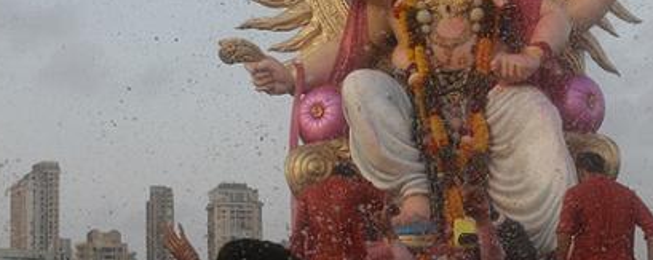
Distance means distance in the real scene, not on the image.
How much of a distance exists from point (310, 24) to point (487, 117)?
1848 mm

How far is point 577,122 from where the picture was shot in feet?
28.7

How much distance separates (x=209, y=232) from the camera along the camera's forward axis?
34.6ft

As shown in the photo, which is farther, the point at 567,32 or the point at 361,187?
the point at 567,32

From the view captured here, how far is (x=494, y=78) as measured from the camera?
8.49 metres

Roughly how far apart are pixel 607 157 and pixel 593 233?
163 cm

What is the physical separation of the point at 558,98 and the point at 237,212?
269cm

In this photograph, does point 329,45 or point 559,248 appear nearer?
point 559,248

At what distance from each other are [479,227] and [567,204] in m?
2.74

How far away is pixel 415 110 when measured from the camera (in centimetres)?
859

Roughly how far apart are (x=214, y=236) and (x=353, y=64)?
201 centimetres

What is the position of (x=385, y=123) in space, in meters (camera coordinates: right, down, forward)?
(0.36, -0.04, 8.22)

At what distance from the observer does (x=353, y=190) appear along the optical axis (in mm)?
6927

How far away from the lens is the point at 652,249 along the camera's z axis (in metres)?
7.29

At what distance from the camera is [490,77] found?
8.50 m

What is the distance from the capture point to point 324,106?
8649mm

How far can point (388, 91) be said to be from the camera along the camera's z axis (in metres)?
8.40

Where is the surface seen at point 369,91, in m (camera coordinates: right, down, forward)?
(0.27, -0.24, 8.28)

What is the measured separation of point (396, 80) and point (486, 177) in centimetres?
98

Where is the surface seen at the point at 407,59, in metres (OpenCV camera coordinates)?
(0.53, -0.46, 8.79)

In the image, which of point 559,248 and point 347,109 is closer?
point 559,248
